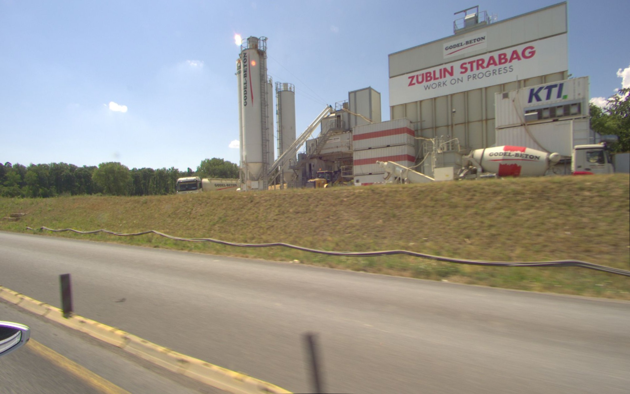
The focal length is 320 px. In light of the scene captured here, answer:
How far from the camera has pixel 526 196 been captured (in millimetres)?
10706

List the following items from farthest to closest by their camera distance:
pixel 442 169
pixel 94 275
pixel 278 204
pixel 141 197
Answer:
pixel 442 169 → pixel 141 197 → pixel 278 204 → pixel 94 275

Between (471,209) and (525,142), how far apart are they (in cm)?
1947

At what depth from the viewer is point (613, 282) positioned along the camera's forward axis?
7252 mm

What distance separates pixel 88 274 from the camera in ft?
23.4

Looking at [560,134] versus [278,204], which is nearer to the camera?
[278,204]

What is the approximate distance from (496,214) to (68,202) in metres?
34.2

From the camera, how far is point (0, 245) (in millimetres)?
12518

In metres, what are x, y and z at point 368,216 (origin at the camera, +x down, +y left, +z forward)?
(0.52, -2.10, 12.76)

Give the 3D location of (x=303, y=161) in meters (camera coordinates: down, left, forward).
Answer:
(-4.83, 1.49, 39.21)

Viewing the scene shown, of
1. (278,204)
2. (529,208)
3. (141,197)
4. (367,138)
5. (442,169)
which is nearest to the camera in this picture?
(529,208)

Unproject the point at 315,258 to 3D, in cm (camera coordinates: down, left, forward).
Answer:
(161, 1, 975)

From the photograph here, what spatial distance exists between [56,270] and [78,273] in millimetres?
945

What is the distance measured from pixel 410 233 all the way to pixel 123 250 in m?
9.94

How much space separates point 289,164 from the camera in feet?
163

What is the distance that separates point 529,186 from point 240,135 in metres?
35.2

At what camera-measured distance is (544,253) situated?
28.8 ft

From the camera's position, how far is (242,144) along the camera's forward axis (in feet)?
133

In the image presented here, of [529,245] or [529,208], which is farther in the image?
[529,208]

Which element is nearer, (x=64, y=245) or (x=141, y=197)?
(x=64, y=245)

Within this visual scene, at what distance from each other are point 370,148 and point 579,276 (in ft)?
94.3

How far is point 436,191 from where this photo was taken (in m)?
12.7

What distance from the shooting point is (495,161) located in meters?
23.8
